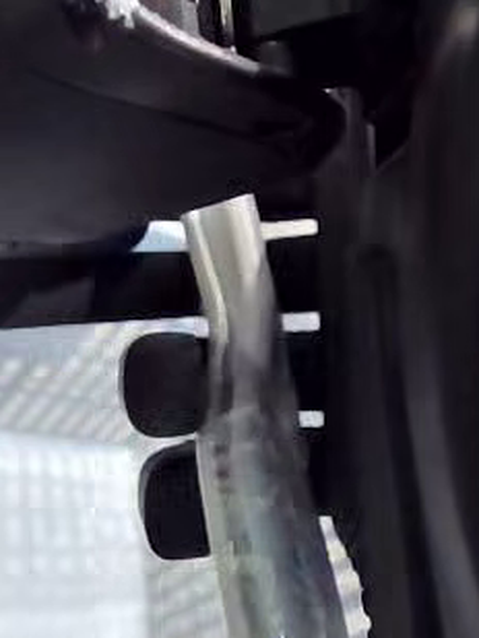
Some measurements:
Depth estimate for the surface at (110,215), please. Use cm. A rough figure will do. 7 centimeters
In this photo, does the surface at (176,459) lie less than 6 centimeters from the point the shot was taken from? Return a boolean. false
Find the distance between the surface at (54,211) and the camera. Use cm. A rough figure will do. 7 centimeters
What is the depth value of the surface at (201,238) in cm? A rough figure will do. 10 centimeters
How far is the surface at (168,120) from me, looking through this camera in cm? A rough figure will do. 6 centimeters
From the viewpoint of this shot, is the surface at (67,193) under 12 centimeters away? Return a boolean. true
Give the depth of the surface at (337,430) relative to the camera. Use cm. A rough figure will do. 8 centimeters
